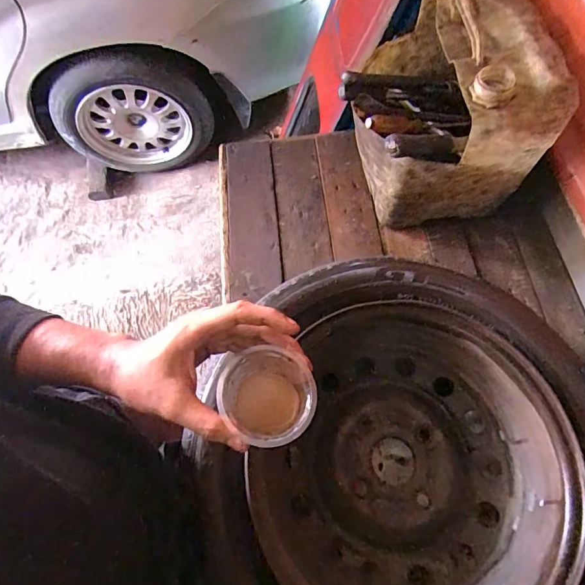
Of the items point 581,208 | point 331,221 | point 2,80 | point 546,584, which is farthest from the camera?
point 2,80

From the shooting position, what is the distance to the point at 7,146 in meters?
1.53

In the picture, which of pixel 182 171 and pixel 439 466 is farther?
pixel 182 171

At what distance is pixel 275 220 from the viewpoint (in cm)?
84.3

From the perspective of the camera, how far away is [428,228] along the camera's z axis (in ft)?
2.72

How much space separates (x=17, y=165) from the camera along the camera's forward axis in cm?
172.7

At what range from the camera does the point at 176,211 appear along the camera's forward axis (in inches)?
67.10

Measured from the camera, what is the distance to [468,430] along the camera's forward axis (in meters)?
0.66

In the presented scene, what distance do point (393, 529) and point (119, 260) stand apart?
4.628 ft

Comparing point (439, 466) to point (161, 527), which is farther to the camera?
point (439, 466)

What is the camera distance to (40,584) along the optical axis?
44.3cm

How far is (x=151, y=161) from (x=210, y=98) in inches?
15.43

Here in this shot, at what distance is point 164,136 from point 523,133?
53.67 inches

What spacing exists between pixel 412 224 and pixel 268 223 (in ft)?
0.90

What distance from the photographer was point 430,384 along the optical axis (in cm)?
67.3

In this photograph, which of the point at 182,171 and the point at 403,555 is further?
the point at 182,171

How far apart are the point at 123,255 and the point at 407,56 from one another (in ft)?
4.20

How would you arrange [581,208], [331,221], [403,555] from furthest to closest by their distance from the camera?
[331,221] > [581,208] > [403,555]

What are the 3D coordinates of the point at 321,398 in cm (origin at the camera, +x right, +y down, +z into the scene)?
(4.4, 15.9, 67.8)

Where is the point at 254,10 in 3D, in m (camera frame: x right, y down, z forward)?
(-0.115, -0.856, 1.244)

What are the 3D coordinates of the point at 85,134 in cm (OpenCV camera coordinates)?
(-76.3, -58.4, 154.4)

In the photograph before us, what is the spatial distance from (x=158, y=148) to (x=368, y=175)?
1.17 metres

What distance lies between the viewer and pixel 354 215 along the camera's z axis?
848 mm
